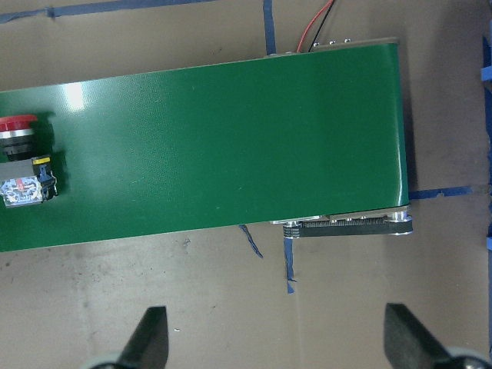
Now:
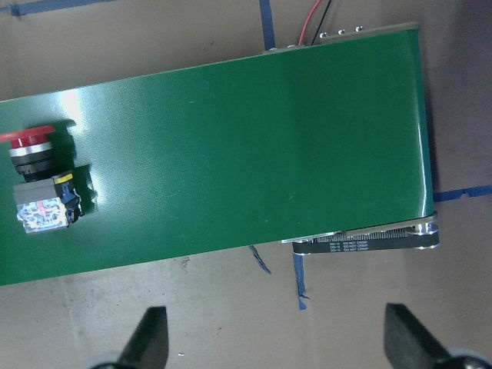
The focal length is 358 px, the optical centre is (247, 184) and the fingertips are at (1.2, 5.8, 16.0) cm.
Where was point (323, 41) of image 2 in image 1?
[315, 49]
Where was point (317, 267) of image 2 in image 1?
[305, 253]
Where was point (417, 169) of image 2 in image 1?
[395, 164]
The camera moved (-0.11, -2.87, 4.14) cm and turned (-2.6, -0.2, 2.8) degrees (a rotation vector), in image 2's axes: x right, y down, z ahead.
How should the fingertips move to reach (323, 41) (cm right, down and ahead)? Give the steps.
Match in image 1: (315, 49)
Lens distortion: small
Without the rotation = (315, 49) rotated by (2.6, 0.2, -2.8) degrees = (310, 27)
Shift in y = 27 − 41 = -14 px
Pixels from centre = 27 − 184 = -157 px
Depth = (focal length × move down − pixels from centre × move ahead) / shift = (358 × (-2.87) − (-157) × 4.14) / (-14) = (-1027.46 − (-649.98)) / (-14) = -377.48 / (-14) = 27.0 cm
Right of the camera = (x − centre x) × depth / focal length = (323 − 247) × 27.0 / 358 = 5.7 cm
Down from the camera = (y − centre y) × depth / focal length = (41 − 184) × 27.0 / 358 = -10.8 cm
From the fingertips = (right, down, depth) − fingertips = (5.7, -10.8, 27.0) − (1.2, 5.8, 16.0) = (4.5, -16.6, 11.0) cm
Is that point where the fingertips would close? no
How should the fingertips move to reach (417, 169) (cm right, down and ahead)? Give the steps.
Match in image 1: (395, 164)
Lens distortion: small
Without the rotation = (395, 164) rotated by (2.6, 0.2, -2.8) degrees = (396, 140)
Shift in y = 140 − 169 = -29 px
Pixels from centre = 140 − 184 = -44 px
Depth = (focal length × move down − pixels from centre × move ahead) / shift = (358 × (-2.87) − (-44) × 4.14) / (-29) = (-1027.46 − (-182.16)) / (-29) = -845.3 / (-29) = 29.1 cm
Right of the camera = (x − centre x) × depth / focal length = (417 − 247) × 29.1 / 358 = 13.8 cm
Down from the camera = (y − centre y) × depth / focal length = (169 − 184) × 29.1 / 358 = -1.2 cm
From the fingertips = (right, down, depth) − fingertips = (13.8, -1.2, 29.1) − (1.2, 5.8, 16.0) = (12.6, -7.0, 13.1) cm
Is that point where the fingertips would close? no
